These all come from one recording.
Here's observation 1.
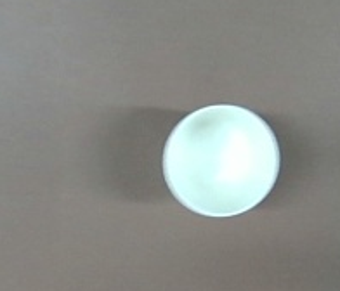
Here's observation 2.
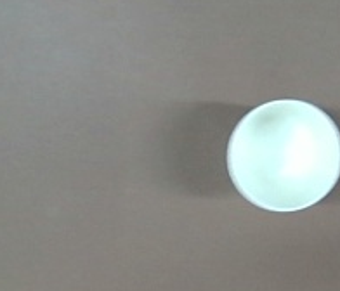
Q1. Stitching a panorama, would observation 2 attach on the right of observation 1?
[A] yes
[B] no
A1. B

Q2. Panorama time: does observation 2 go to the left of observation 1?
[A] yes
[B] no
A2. A

